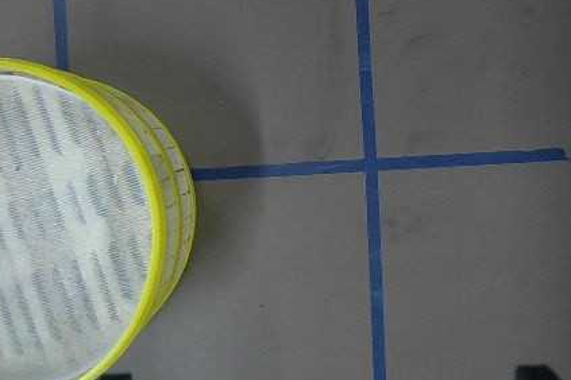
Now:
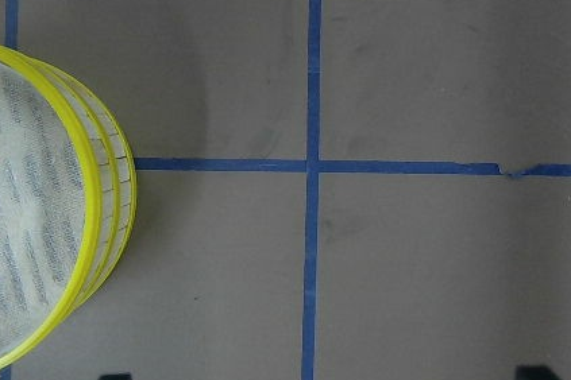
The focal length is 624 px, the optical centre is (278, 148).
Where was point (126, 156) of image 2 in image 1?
[183, 169]
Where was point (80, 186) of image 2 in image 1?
[143, 202]
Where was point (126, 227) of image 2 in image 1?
[188, 239]
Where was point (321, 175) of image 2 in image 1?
[380, 174]
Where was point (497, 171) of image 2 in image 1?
[563, 157]
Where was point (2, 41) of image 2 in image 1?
[54, 64]
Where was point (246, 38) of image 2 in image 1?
[294, 40]
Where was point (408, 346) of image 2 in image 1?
[482, 343]
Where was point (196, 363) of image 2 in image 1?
[267, 371]
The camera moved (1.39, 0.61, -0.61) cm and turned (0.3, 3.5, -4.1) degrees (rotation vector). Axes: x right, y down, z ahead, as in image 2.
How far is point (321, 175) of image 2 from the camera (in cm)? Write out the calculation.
Match in image 1: (380, 174)
Lens distortion: small
Without the rotation = (380, 174) rotated by (-0.3, -3.5, 4.1) degrees = (339, 183)
Shift in x = 339 − 321 = 18 px
Pixels from centre = 339 − 278 = 61 px
Depth = (focal length × move right − pixels from centre × move ahead) ÷ shift = (624 × 1.39 − 61 × (-0.61)) ÷ 18 = (867.36 − (-37.21)) ÷ 18 = 904.57 ÷ 18 = 50.3 cm
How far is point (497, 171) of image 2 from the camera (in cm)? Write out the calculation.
Match in image 1: (563, 157)
Lens distortion: small
Without the rotation = (563, 157) rotated by (-0.3, -3.5, 4.1) degrees = (517, 178)
Shift in x = 517 − 497 = 20 px
Pixels from centre = 517 − 278 = 239 px
Depth = (focal length × move right − pixels from centre × move ahead) ÷ shift = (624 × 1.39 − 239 × (-0.61)) ÷ 20 = (867.36 − (-145.79)) ÷ 20 = 1013.15 ÷ 20 = 50.7 cm
